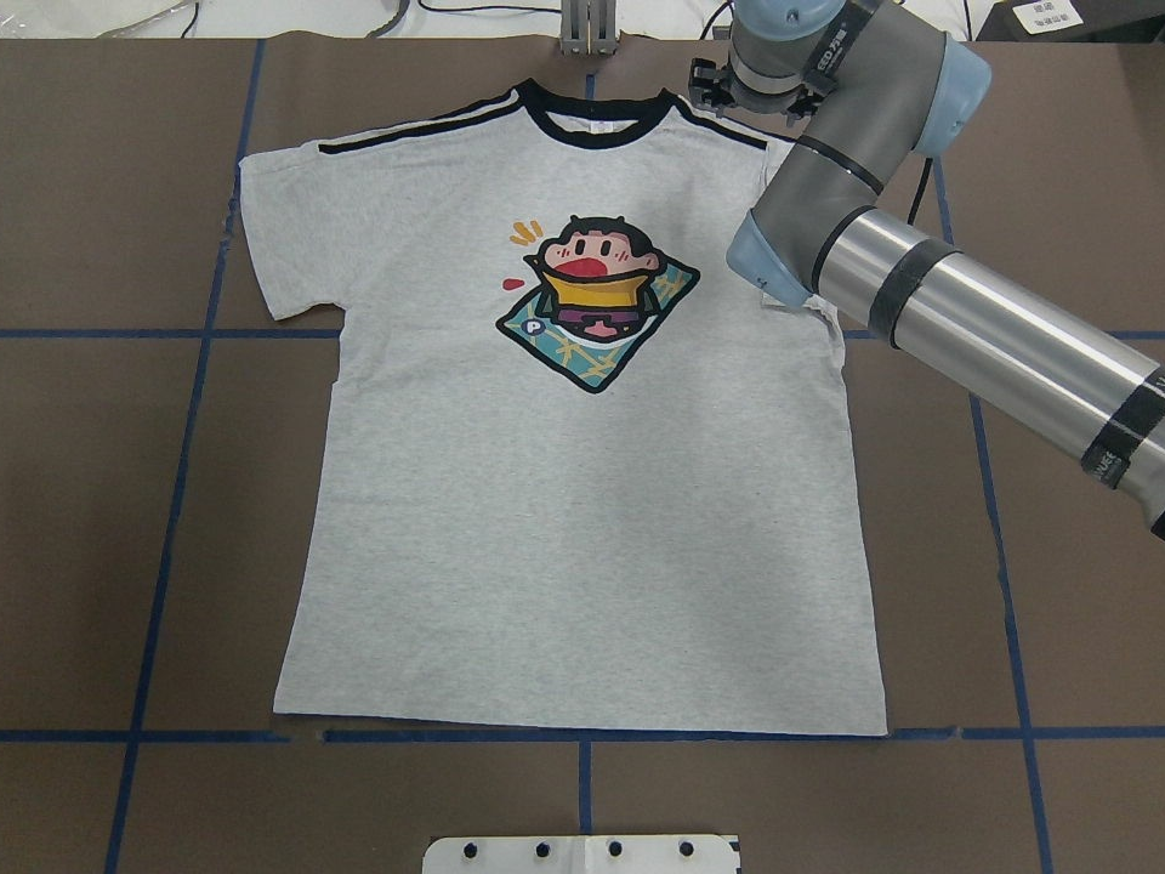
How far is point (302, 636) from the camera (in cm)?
78.5
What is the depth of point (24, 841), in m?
0.717
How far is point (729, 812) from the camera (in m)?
0.736
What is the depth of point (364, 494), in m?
0.830
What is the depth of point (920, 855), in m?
0.727
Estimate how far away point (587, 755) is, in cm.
75.3
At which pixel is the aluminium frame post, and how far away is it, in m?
(587, 27), 0.992 m
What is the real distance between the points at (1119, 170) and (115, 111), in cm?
116.9
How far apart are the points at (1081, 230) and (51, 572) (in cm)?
112.4
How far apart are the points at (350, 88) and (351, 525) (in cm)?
54.2
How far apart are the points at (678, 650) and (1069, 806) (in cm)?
36.3
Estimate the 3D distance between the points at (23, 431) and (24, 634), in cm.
20.7
